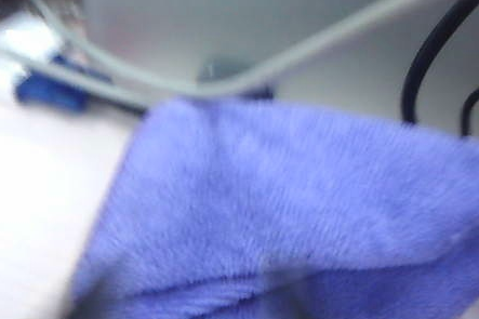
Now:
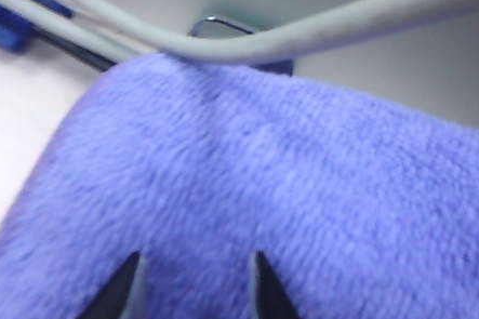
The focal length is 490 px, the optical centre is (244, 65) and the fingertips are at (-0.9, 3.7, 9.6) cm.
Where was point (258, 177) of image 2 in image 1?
[247, 162]
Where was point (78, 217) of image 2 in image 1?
[148, 198]
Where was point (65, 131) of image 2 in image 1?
[129, 152]
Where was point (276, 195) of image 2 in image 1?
[259, 171]
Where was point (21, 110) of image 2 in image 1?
[89, 150]
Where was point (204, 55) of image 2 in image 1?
[208, 94]
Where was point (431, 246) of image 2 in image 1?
[354, 187]
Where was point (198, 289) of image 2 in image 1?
[221, 231]
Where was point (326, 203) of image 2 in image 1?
[289, 172]
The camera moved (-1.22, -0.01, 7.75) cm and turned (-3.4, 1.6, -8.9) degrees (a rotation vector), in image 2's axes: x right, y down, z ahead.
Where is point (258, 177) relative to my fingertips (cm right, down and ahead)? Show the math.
Same point in image 1: (247, 162)
Lens distortion: small
Corrected for the turn = (247, 162) rotated by (3.4, -1.6, 8.9) degrees = (221, 131)
Shift in y = 131 - 177 = -46 px
Pixels from centre = 131 - 65 = 66 px
Depth = (focal length · move down - pixels from centre · move ahead) / shift = (490 · (-0.01) - 66 · 7.75) / (-46) = (-4.9 - 511.5) / (-46) = -516.4 / (-46) = 11.2 cm
Right of the camera = (x - centre x) · depth / focal length = (258 - 244) · 11.2 / 490 = 0.3 cm
Down from the camera = (y - centre y) · depth / focal length = (177 - 65) · 11.2 / 490 = 2.6 cm
Offset = (right, down, depth) - fingertips = (0.3, 2.6, 11.2) - (-0.9, 3.7, 9.6) = (1.2, -1.1, 1.6) cm
Would the fingertips close on that exact spot? no
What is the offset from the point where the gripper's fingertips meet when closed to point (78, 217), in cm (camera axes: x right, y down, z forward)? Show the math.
Same point in image 1: (148, 198)
Lens distortion: small
Corrected for the turn = (148, 198) rotated by (3.4, -1.6, 8.9) degrees = (118, 151)
Shift in y = 151 - 217 = -66 px
Pixels from centre = 151 - 65 = 86 px
Depth = (focal length · move down - pixels from centre · move ahead) / shift = (490 · (-0.01) - 86 · 7.75) / (-66) = (-4.9 - 666.5) / (-66) = -671.4 / (-66) = 10.2 cm
Right of the camera = (x - centre x) · depth / focal length = (78 - 244) · 10.2 / 490 = -3.5 cm
Down from the camera = (y - centre y) · depth / focal length = (217 - 65) · 10.2 / 490 = 3.2 cm
Offset = (right, down, depth) - fingertips = (-3.5, 3.2, 10.2) - (-0.9, 3.7, 9.6) = (-2.6, -0.5, 0.6) cm
Would the fingertips close on that exact spot? maybe
